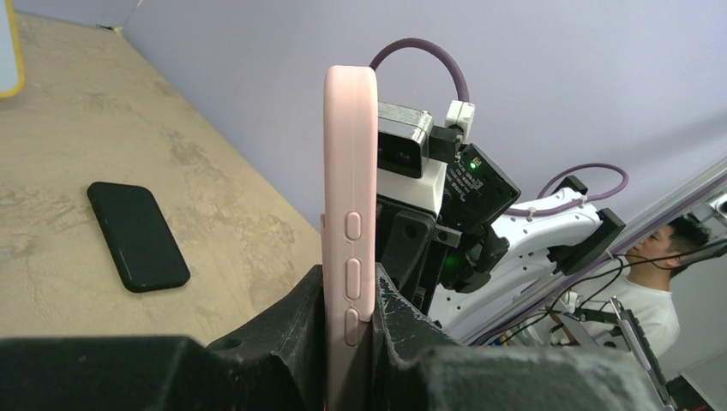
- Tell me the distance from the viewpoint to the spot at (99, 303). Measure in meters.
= 0.352
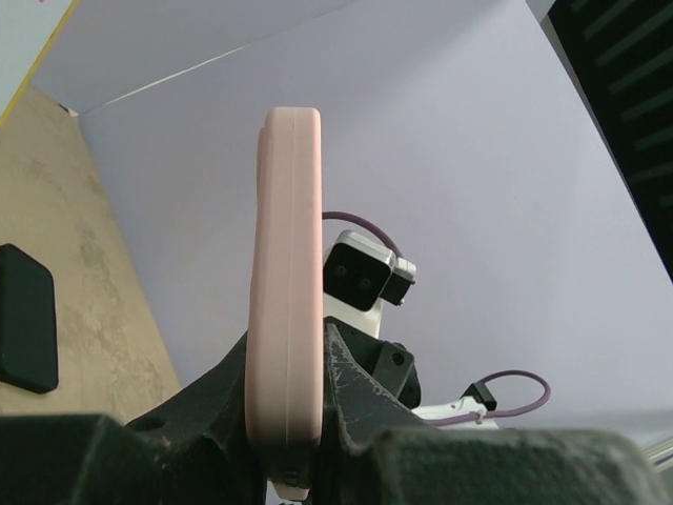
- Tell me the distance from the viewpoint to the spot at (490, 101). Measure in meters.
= 0.898
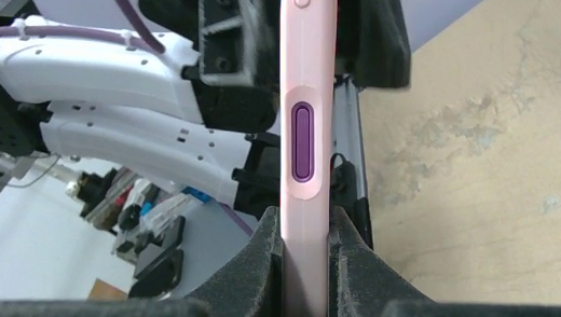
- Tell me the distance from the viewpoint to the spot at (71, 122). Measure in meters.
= 0.453
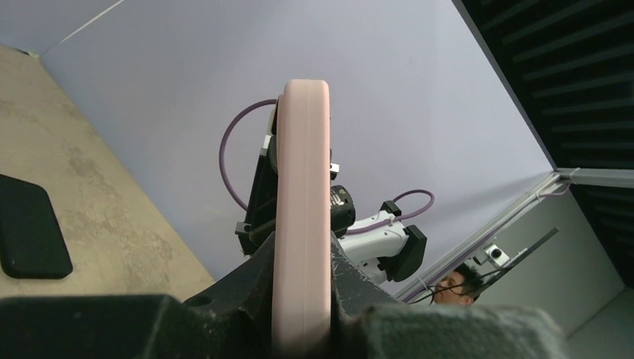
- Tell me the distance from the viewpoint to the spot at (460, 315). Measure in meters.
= 0.032
